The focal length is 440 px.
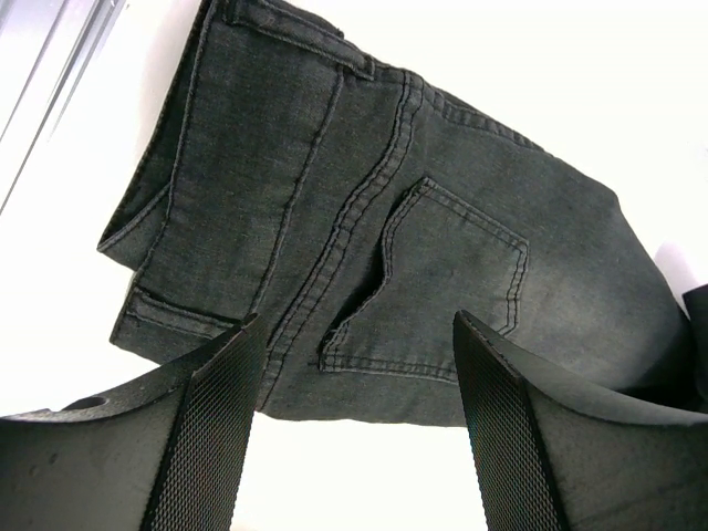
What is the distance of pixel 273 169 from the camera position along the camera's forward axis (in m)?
0.184

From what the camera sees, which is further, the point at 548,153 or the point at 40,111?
the point at 548,153

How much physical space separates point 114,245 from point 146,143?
49 mm

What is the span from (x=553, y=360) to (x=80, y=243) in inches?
12.72

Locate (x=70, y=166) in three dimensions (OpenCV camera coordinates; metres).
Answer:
(-0.125, -0.044, 0.184)

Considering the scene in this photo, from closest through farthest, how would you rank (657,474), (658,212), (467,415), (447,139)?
(657,474) → (467,415) → (447,139) → (658,212)

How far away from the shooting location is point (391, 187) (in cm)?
21.9

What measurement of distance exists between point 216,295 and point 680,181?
1.380 ft

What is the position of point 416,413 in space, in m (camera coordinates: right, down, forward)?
(0.040, 0.102, 0.304)

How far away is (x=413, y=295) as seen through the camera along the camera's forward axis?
275 millimetres

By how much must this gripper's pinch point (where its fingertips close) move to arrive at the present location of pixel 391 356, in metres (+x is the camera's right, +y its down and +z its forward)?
(0.021, 0.037, 0.123)

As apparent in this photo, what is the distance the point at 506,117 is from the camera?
282 mm

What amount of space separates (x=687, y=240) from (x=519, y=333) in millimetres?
250

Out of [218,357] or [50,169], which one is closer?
[218,357]

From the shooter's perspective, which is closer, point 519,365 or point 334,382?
point 519,365

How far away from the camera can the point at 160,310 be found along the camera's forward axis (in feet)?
0.647

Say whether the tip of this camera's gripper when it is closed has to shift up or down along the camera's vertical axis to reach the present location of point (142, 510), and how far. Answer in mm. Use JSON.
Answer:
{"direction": "down", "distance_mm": 21}

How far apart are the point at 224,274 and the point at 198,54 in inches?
3.60

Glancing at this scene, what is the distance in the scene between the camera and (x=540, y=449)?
0.252 ft

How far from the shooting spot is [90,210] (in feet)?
0.631

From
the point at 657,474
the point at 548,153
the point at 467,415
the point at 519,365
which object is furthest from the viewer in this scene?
the point at 548,153

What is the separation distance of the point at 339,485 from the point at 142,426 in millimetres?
279

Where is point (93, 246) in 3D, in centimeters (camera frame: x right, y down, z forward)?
(-12.2, -1.0, 19.7)

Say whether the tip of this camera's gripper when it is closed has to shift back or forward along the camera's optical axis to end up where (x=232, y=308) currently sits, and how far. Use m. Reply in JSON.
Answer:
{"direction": "forward", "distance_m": 0.057}

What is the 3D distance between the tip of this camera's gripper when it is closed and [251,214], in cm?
7.4

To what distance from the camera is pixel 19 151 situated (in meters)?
0.175

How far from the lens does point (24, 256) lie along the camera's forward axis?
0.186 metres
